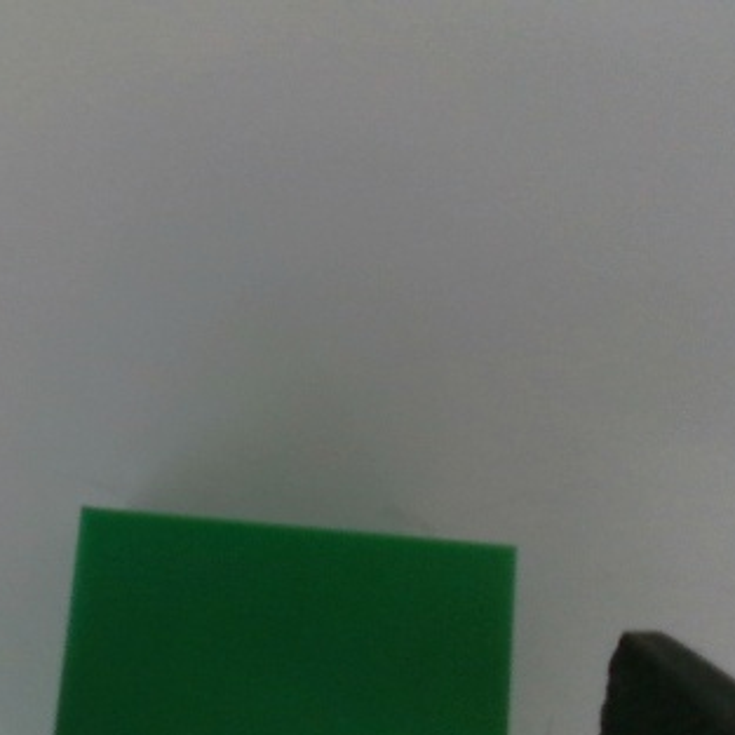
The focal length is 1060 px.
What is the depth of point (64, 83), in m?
0.169
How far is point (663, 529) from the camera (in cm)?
17.0
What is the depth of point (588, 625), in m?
0.168
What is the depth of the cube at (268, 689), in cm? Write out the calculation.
Actual span ≈ 5.1 cm
Endpoints: (62, 676), (507, 705)
Apparent span = √((507 - 62)² + (705 - 676)²) = 446 px
Depth = focal length · actual span / apparent span = 1060 · 5.1 / 446 = 12.1 cm
